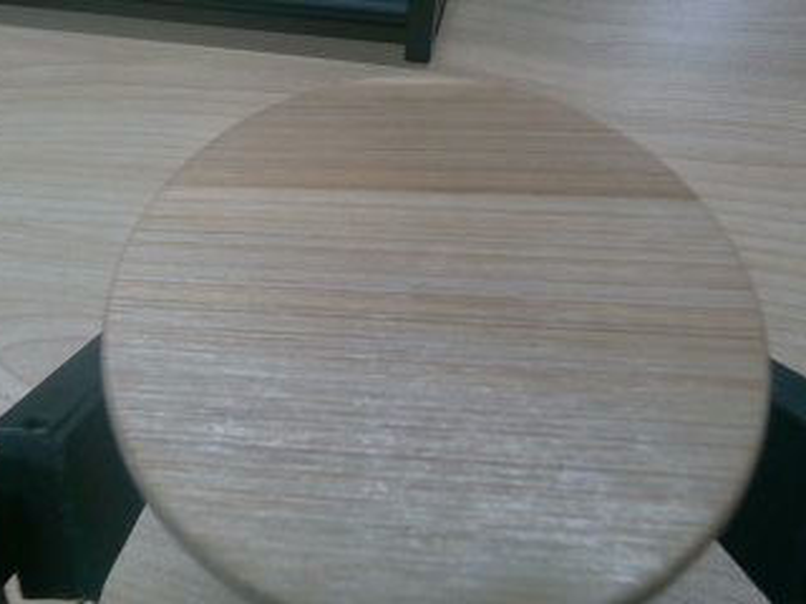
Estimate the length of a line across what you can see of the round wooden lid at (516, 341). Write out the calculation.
True size ~ 6.1 cm
Endpoints: (107, 341), (764, 341)
Size in pixels = 764 - 107 = 657 px
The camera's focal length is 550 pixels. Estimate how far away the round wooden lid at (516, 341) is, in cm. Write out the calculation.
Depth = focal length * true size / size in pixels = 550 * 6.1 / 657 = 5.1 cm
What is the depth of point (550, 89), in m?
0.20
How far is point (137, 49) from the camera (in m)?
0.23
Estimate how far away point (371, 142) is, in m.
0.06
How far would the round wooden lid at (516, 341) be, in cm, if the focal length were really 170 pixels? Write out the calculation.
Depth = focal length * true size / size in pixels = 170 * 6.1 / 657 = 1.6 cm
